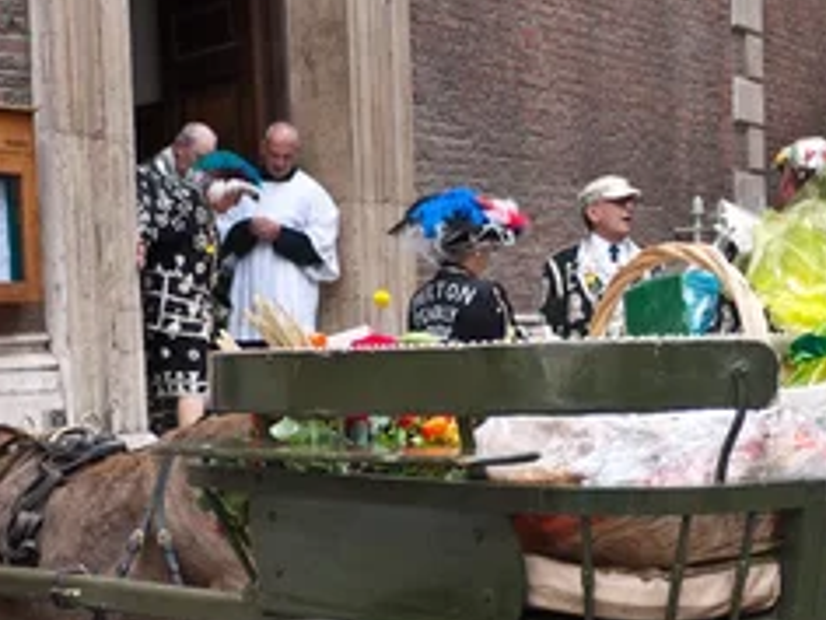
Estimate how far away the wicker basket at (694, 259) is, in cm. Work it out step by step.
Opposite edges: (589, 327), (769, 328)
True size ~ 28.4 cm
Apparent size = sqrt((769 - 589)**2 + (328 - 327)**2) = 180 px
Focal length ~ 1900 px
Depth = focal length * true size / apparent size = 1900 * 28.4 / 180 = 299.8 cm
